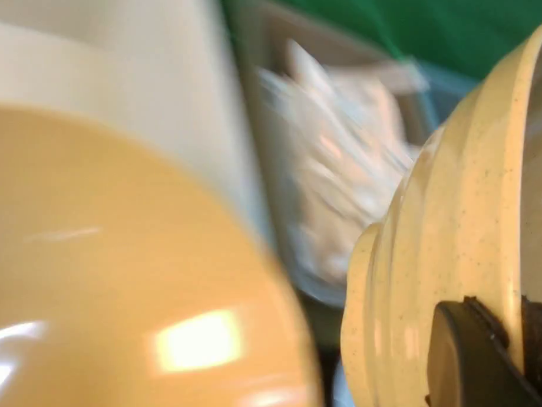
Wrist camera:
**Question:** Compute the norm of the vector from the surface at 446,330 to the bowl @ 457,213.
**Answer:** ~29 mm

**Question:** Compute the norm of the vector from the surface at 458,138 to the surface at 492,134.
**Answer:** ~15 mm

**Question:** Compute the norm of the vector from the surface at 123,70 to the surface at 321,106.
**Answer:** ~198 mm

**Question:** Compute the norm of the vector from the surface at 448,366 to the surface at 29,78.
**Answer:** ~449 mm

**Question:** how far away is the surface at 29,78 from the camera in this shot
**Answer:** ~454 mm

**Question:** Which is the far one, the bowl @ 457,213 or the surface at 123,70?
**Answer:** The surface at 123,70

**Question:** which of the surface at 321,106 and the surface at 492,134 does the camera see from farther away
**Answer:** The surface at 321,106

